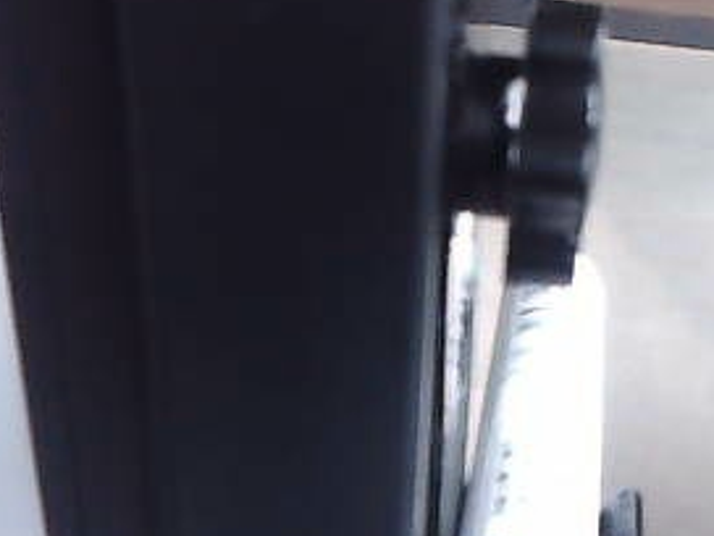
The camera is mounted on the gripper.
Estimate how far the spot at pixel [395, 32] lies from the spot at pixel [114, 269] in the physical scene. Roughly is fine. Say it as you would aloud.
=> Three centimetres
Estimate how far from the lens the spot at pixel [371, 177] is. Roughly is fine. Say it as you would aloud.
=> Nine centimetres
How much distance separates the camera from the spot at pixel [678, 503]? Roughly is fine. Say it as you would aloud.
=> One hundred forty-three centimetres
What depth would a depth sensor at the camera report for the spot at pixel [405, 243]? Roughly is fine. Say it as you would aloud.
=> Nine centimetres
